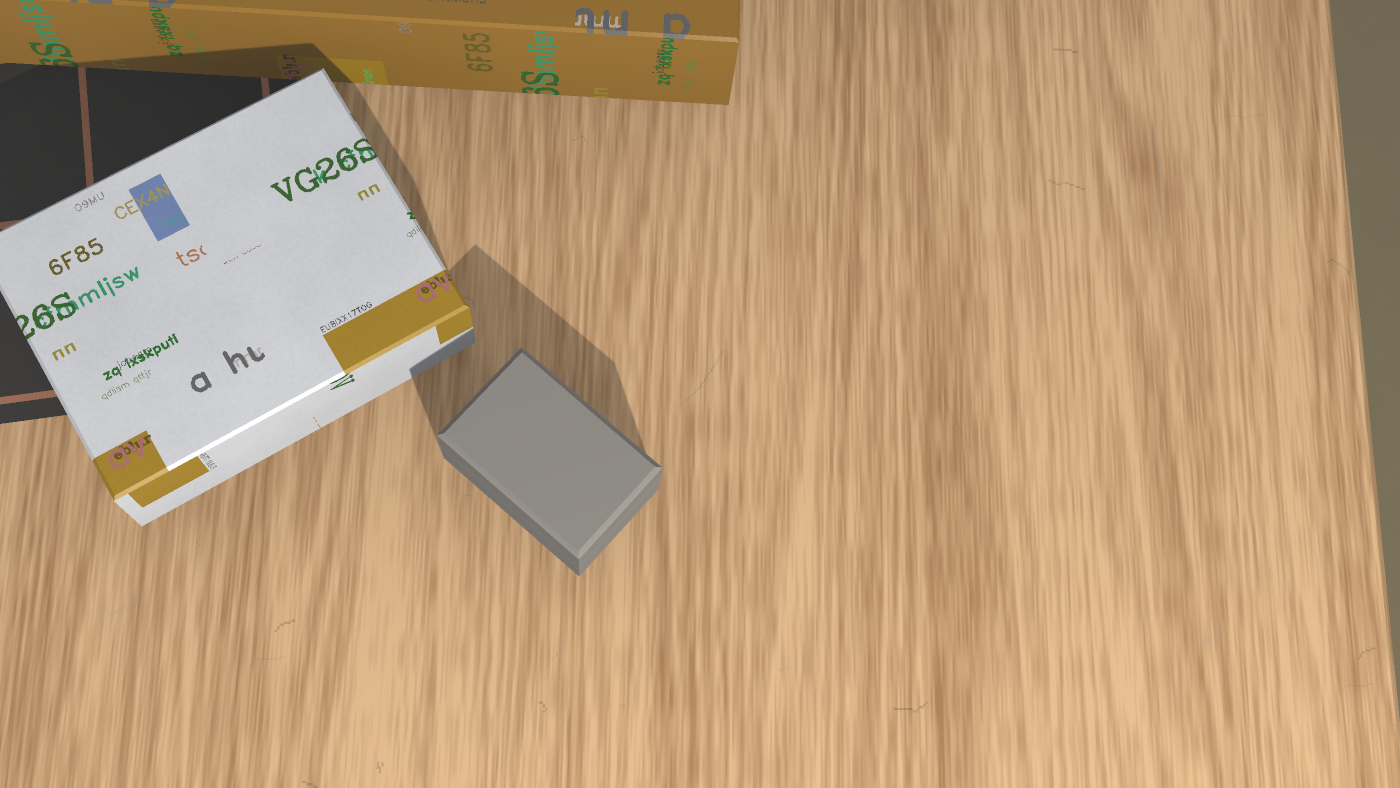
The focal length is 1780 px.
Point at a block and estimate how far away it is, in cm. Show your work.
Pixel: (550, 461)
Edge pixels: (475, 395), (624, 525)
Size in the image = √((624 - 475)² + (525 - 395)²) = 198 px
Physical size ≈ 4.5 cm
Depth = focal length × physical size / size in the image = 1780 × 4.5 / 198 = 40.5 cm
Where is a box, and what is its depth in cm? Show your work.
Pixel: (229, 296)
Edge pixels: (53, 388), (401, 197)
Size in the image = √((401 - 53)² + (388 - 197)²) = 397 px
Physical size ≈ 8.8 cm
Depth = focal length × physical size / size in the image = 1780 × 8.8 / 397 = 39.5 cm
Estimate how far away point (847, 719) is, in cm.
40.9
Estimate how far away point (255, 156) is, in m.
0.41
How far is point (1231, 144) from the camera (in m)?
0.46
